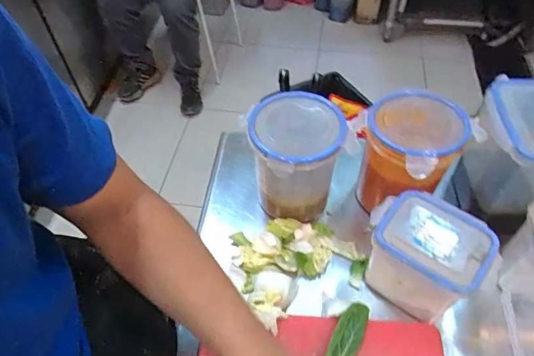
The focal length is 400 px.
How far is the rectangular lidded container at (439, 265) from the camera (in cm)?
50.1
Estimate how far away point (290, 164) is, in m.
0.52
